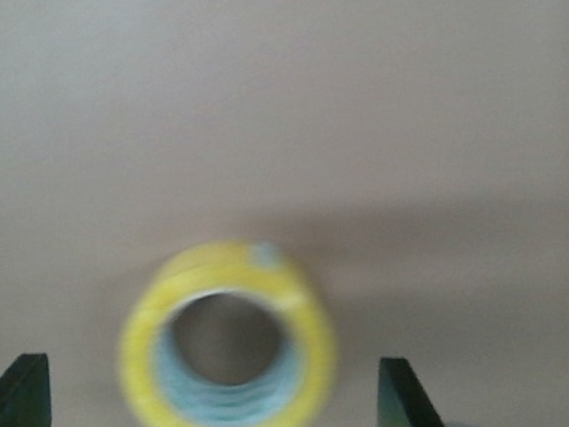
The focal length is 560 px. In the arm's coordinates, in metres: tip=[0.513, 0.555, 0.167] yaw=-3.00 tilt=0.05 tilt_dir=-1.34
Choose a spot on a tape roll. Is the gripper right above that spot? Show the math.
Tape roll: pixel (210, 419)
Where the gripper would land: (236, 260)
Error right in the picture ≈ -0.015 m
Error up in the picture ≈ -0.084 m
Picture right, in the arm's axes = (cos(yaw), sin(yaw)) = (cos(-3.00), sin(-3.00)) = (-0.990, -0.141)
Picture up, in the arm's axes = (-sin(yaw), cos(yaw)) = (0.141, -0.990)
Move = error right × picture right + error up × picture up = -0.015 × (-0.990, -0.141) + (-0.084) × (0.141, -0.990) = (0.003, 0.085) m
Target = tip + move = (0.513, 0.555) + (0.003, 0.085) = (0.516, 0.640) m
Distance to move = √(0.003² + 0.085²) = 0.085 m
Lined up (within 0.02 m)? 0.085 ≥ 0.02, so no
